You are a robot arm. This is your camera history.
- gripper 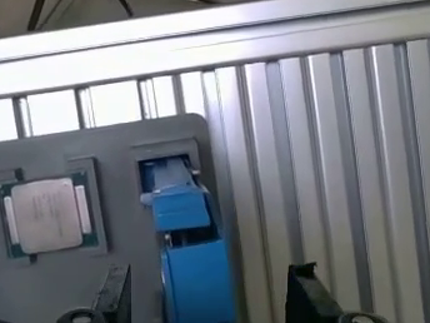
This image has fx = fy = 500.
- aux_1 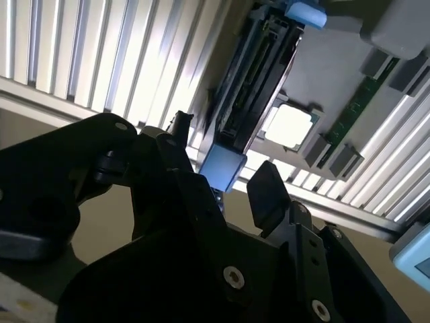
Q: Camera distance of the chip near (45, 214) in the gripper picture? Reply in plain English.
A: The scene depth at the chip near (45, 214) in the gripper picture is 29.1 cm.
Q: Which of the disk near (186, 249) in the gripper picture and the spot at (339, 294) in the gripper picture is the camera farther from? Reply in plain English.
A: Of the disk near (186, 249) in the gripper picture and the spot at (339, 294) in the gripper picture, the one with the larger depth is the spot at (339, 294) in the gripper picture.
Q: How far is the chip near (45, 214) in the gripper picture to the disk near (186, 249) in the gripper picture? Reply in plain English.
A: Straight-line distance, the chip near (45, 214) in the gripper picture to the disk near (186, 249) in the gripper picture: 16.3 cm.
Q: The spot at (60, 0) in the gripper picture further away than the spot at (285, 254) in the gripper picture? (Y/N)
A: Y
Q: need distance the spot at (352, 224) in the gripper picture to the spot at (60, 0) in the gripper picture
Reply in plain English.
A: The spot at (352, 224) in the gripper picture and the spot at (60, 0) in the gripper picture are 89.5 cm apart.
